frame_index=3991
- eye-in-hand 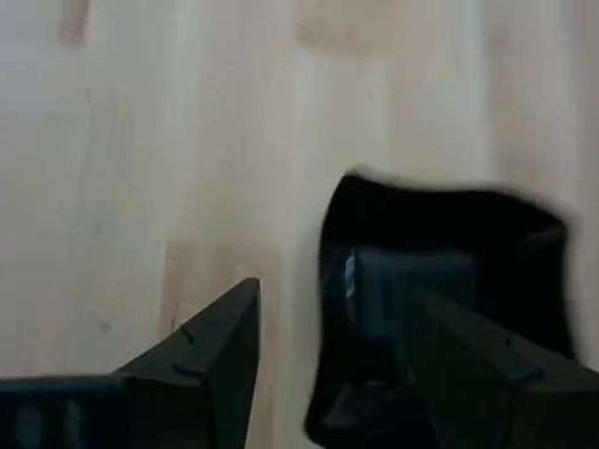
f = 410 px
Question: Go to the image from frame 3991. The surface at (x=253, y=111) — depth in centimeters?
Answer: 20.1 centimetres

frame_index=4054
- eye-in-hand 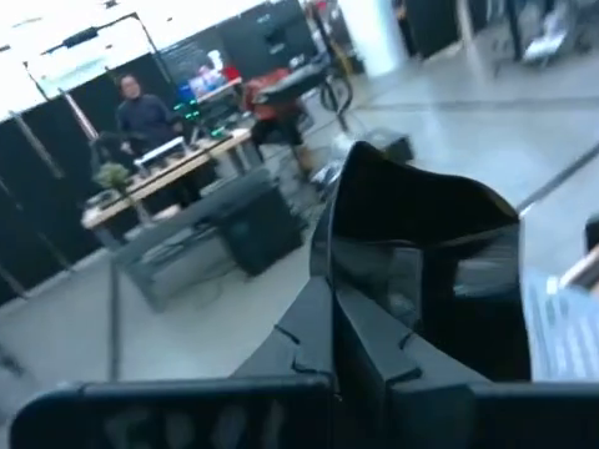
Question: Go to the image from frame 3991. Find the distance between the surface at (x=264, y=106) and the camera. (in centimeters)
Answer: 20.3 centimetres

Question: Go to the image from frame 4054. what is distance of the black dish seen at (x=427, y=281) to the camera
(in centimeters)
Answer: 15.5 centimetres

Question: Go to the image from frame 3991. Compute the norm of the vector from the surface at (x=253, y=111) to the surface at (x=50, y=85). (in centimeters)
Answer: 9.5 centimetres

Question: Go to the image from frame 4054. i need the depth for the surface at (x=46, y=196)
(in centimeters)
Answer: 351.8 centimetres

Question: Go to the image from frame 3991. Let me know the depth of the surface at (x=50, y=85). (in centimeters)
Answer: 18.8 centimetres

